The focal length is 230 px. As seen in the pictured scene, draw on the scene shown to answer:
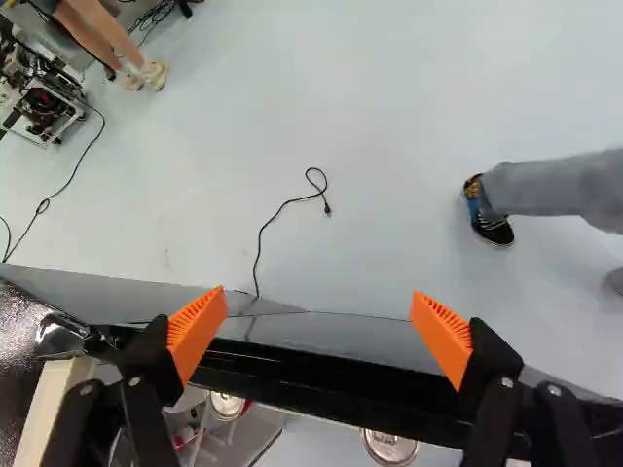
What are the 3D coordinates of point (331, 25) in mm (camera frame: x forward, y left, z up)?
(1453, -66, 1387)

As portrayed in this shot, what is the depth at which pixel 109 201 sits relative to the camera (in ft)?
5.292

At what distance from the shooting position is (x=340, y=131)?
1.224m

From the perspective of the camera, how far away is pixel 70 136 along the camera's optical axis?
201.7 centimetres

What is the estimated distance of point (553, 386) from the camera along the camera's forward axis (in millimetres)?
99

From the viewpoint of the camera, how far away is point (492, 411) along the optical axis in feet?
0.298

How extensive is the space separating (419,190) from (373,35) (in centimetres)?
103.2

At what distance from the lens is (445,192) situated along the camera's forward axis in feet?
3.244

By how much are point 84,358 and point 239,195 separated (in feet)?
3.750

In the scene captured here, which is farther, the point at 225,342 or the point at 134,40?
the point at 134,40

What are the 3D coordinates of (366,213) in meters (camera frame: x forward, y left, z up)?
(1.067, -0.208, 0.139)

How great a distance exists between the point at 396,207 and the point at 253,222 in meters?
0.720

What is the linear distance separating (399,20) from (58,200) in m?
2.741

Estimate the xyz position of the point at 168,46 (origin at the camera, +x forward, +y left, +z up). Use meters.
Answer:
(1.944, 1.304, 1.700)

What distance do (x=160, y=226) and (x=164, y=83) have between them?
4.111 feet

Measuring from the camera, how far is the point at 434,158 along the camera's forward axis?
104.2cm

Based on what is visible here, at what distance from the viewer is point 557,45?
1.015m

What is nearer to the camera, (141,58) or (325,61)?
(325,61)

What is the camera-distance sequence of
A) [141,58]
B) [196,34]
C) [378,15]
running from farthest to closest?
[196,34], [141,58], [378,15]

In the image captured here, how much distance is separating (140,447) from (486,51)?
1688 mm

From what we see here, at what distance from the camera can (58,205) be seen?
5.800 ft

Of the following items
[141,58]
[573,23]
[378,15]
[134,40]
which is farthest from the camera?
[134,40]

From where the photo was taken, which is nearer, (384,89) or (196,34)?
(384,89)
